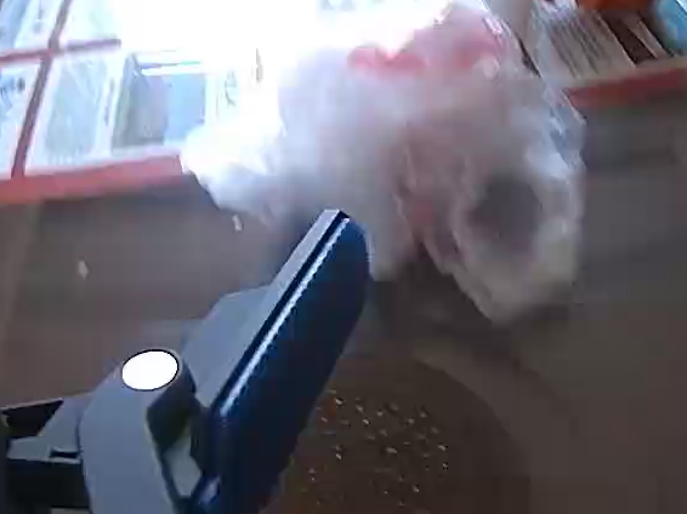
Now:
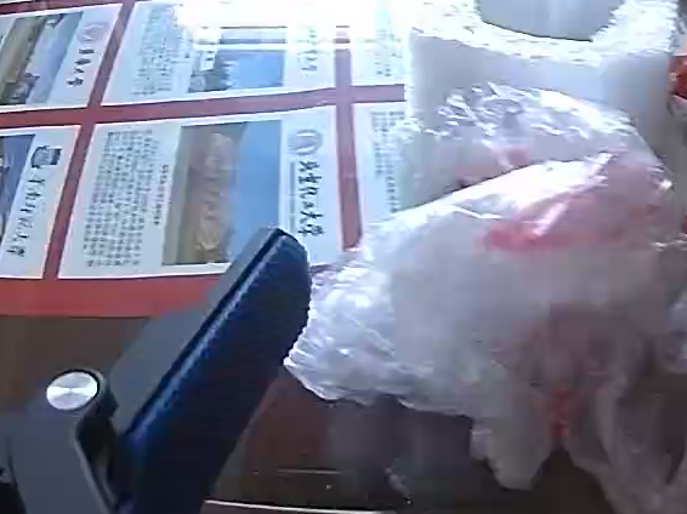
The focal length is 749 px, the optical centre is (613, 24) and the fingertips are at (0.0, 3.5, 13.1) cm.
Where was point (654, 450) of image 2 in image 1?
[500, 247]
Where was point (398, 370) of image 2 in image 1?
[284, 176]
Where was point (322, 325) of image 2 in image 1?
[227, 145]
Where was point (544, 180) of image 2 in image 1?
[396, 21]
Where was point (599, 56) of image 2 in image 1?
out of view
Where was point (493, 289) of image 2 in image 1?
[356, 103]
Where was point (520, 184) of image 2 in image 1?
[381, 29]
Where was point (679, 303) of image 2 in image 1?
[513, 123]
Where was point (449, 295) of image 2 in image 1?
[321, 109]
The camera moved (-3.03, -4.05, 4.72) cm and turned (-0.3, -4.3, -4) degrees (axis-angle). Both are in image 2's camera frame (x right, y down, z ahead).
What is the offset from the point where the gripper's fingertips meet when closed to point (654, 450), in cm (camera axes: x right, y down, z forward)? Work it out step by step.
In image 1: (500, 247)
Lens distortion: too large to triangulate
Depth by eye ~ 15.8 cm
Right of the camera ~ 1.0 cm
Down from the camera ~ 10.2 cm
From the fingertips = (right, down, depth) - fingertips = (1.0, 10.2, 15.8) - (0.0, 3.5, 13.1) = (1.0, 6.7, 2.7) cm
Between the fingers? no
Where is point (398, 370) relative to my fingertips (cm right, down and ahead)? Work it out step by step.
In image 1: (284, 176)
Lens distortion: too large to triangulate
Depth by eye ~ 14.3 cm
Right of the camera ~ -4.6 cm
Down from the camera ~ 7.4 cm
From the fingertips = (right, down, depth) - fingertips = (-4.6, 7.4, 14.3) - (0.0, 3.5, 13.1) = (-4.6, 3.9, 1.2) cm
Between the fingers? no
